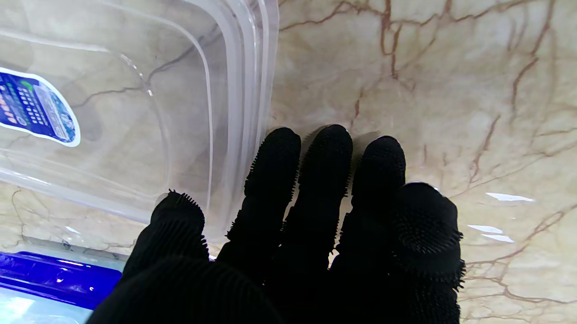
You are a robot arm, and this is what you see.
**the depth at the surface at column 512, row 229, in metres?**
Somewhere near 0.120m.

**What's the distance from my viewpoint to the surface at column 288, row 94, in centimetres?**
9.6cm, roughly.

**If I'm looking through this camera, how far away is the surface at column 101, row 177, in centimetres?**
Depth: 15.3cm.

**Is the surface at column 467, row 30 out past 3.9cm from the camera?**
Yep

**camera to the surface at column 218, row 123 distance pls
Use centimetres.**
The surface at column 218, row 123 sits about 11.0cm away.

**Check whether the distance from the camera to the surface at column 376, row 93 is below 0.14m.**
Yep

